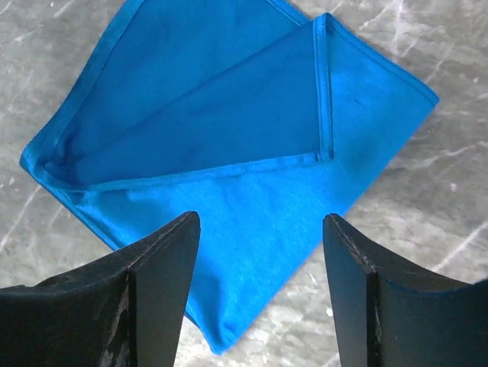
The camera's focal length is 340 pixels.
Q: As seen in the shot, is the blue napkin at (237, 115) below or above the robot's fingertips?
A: Above
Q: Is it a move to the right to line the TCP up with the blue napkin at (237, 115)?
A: No
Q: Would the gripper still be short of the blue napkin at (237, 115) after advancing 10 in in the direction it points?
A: No
